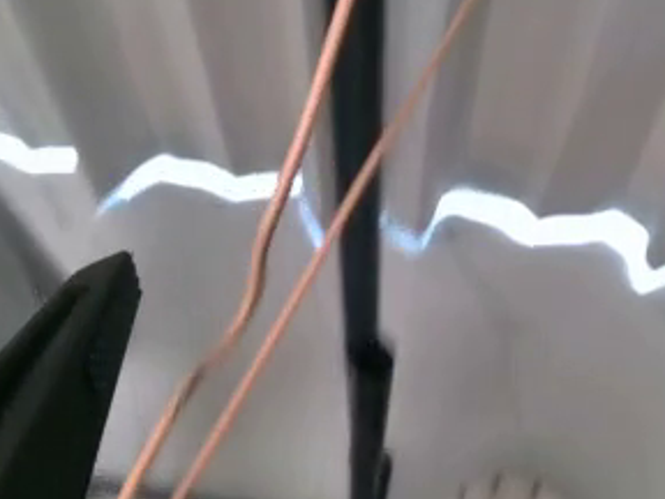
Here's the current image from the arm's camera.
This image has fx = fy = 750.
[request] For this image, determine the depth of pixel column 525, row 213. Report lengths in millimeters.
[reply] 1330 millimeters
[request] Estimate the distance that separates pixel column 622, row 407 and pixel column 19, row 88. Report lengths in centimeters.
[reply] 114.0 centimeters
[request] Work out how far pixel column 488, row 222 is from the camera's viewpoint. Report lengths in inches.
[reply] 53.3 inches
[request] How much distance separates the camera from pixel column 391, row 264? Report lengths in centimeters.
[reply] 132.6 centimeters
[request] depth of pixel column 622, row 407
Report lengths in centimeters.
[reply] 116.0 centimeters
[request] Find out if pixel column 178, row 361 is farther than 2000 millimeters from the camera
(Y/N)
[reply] N
